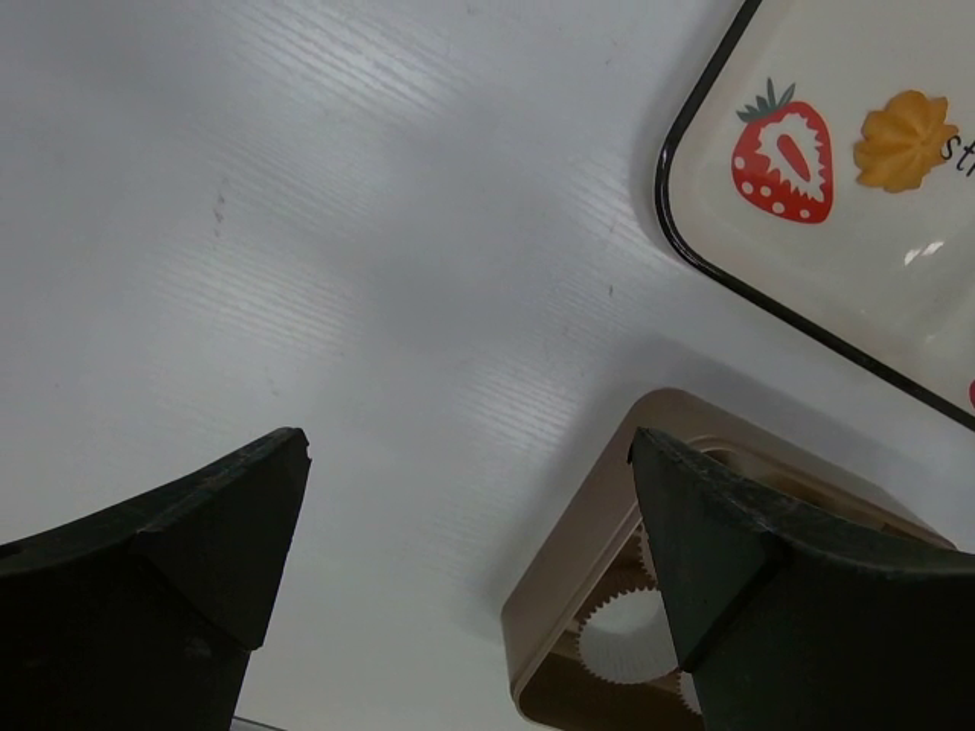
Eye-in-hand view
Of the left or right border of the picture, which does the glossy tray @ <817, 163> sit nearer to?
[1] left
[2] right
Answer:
2
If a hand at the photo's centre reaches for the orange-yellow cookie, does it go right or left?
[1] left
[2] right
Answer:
2
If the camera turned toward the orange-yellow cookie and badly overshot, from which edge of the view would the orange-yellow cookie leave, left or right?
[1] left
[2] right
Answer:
1
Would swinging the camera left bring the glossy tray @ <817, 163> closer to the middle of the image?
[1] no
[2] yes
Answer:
1
